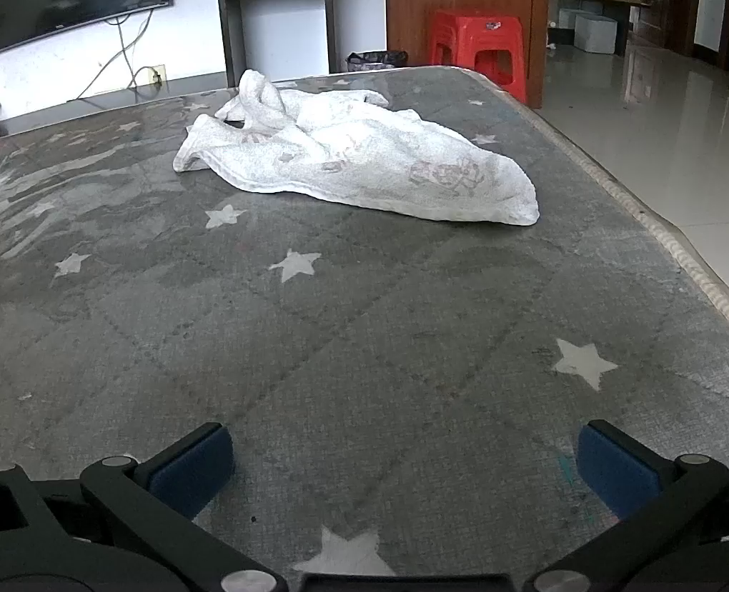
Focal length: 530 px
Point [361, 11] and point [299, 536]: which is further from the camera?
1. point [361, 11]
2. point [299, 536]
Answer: 1. point [361, 11]
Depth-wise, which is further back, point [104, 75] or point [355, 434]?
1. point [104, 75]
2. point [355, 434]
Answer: 1. point [104, 75]
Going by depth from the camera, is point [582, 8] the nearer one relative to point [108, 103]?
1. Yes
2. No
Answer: 2. No
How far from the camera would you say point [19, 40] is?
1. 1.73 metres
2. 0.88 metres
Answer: 1. 1.73 metres
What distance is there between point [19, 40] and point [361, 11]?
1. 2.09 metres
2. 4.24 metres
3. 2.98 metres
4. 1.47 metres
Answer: 4. 1.47 metres
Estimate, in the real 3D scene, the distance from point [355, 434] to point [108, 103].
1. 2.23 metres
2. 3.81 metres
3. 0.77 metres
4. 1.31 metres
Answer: 1. 2.23 metres
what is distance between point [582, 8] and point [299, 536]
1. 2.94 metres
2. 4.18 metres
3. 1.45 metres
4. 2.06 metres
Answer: 2. 4.18 metres
